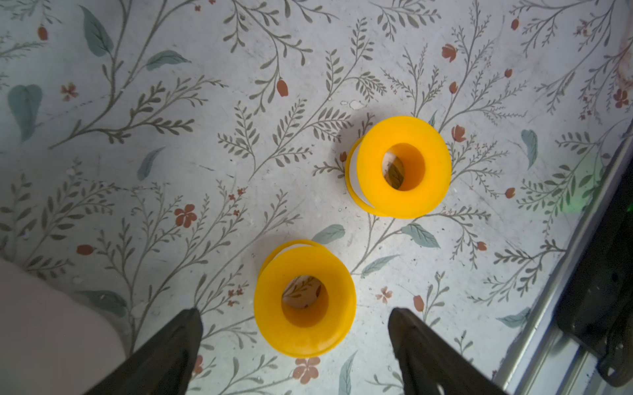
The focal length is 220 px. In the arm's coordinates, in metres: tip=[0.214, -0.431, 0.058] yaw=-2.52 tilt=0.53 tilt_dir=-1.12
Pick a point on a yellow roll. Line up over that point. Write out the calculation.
Yellow roll: at (302, 332)
Where the gripper would land: (294, 283)
Gap right in the picture ≈ 0.003 m
Gap up in the picture ≈ -0.020 m
Picture right, in the arm's axes = (cos(yaw), sin(yaw)) = (cos(-2.52), sin(-2.52)) = (-0.813, -0.582)
Picture up, in the arm's axes = (-sin(yaw), cos(yaw)) = (0.582, -0.813)
Move = gap right × picture right + gap up × picture up = 0.003 × (-0.813, -0.582) + (-0.020) × (0.582, -0.813) = (-0.014, 0.015) m
Target = tip + move = (0.214, -0.431) + (-0.014, 0.015) = (0.200, -0.416) m
Distance to move = √((-0.014)² + 0.015²) = 0.021 m
Lined up already (within 0.02 m)? 0.021 ≥ 0.02, so no
